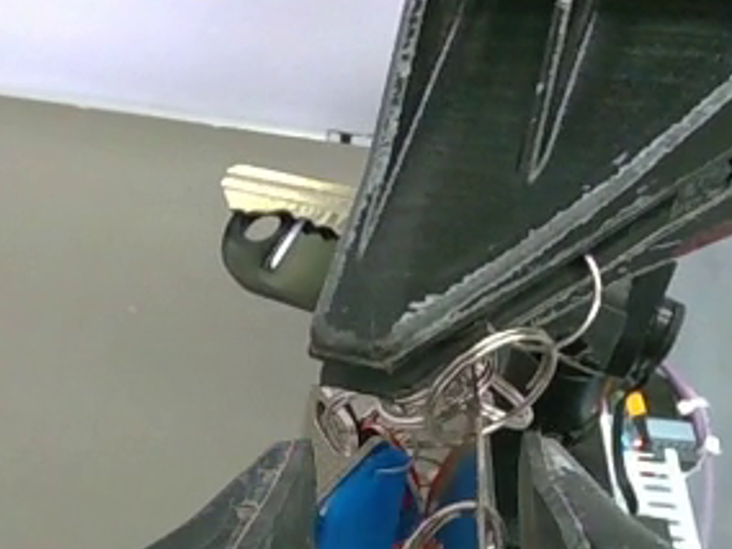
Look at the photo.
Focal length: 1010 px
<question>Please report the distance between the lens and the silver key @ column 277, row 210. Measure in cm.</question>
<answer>16.1 cm</answer>
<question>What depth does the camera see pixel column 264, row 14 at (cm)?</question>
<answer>75.0 cm</answer>
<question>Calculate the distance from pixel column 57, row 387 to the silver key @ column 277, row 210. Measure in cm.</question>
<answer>44.0 cm</answer>
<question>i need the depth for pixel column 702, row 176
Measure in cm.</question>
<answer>14.6 cm</answer>
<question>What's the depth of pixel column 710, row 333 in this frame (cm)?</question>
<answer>67.6 cm</answer>
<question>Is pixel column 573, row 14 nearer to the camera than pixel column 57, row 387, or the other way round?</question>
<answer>Pixel column 573, row 14</answer>
